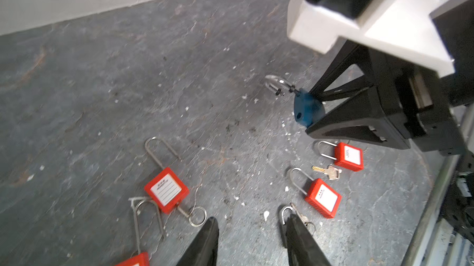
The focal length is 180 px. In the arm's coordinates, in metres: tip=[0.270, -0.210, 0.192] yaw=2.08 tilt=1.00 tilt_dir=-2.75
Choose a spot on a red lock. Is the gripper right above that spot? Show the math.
Red lock: at (322, 197)
Where the gripper would land: (228, 234)
Gap right in the picture: about 0.144 m
Gap up in the picture: about 0.046 m
Picture right, in the arm's axes = (cos(yaw), sin(yaw)) = (cos(2.08), sin(2.08)) = (-0.487, 0.873)
Picture up, in the arm's axes = (-sin(yaw), cos(yaw)) = (-0.873, -0.487)
Move = gap right * picture right + gap up * picture up = 0.144 * (-0.487, 0.873) + 0.046 * (-0.873, -0.487) = (-0.110, 0.103) m
Goal = tip + move = (0.270, -0.210) + (-0.110, 0.103) = (0.160, -0.107) m
Distance to move = sqrt((-0.110)^2 + 0.103^2) = 0.151 m
Lined up (within 0.02 m)? 0.151 >= 0.02, so no
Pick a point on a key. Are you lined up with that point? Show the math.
Key: at (333, 172)
Where the gripper would land: (228, 234)
Gap right in the picture: about 0.185 m
Gap up in the picture: about 0.091 m
Picture right, in the arm's axes = (cos(yaw), sin(yaw)) = (cos(2.08), sin(2.08)) = (-0.487, 0.873)
Picture up, in the arm's axes = (-sin(yaw), cos(yaw)) = (-0.873, -0.487)
Move = gap right * picture right + gap up * picture up = 0.185 * (-0.487, 0.873) + 0.091 * (-0.873, -0.487) = (-0.170, 0.117) m
Goal = tip + move = (0.270, -0.210) + (-0.170, 0.117) = (0.100, -0.093) m
Distance to move = sqrt((-0.170)^2 + 0.117^2) = 0.206 m
Lined up (within 0.02 m)? 0.206 >= 0.02, so no
